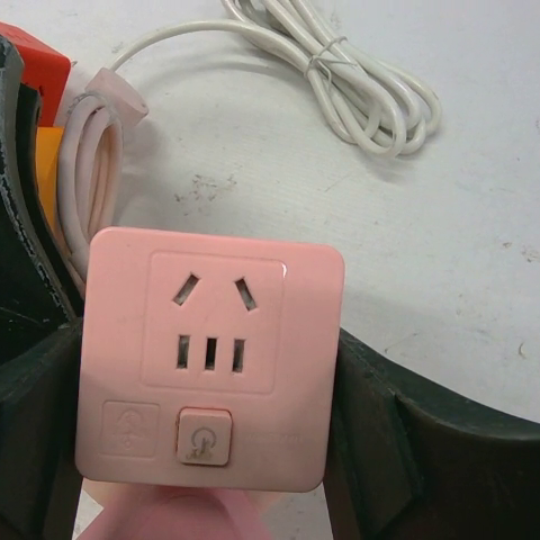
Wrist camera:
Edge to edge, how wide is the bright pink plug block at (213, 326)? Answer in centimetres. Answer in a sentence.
The width of the bright pink plug block at (213, 326) is 5.5 centimetres.

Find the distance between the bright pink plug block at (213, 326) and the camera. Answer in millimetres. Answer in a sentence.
The depth of the bright pink plug block at (213, 326) is 106 millimetres.

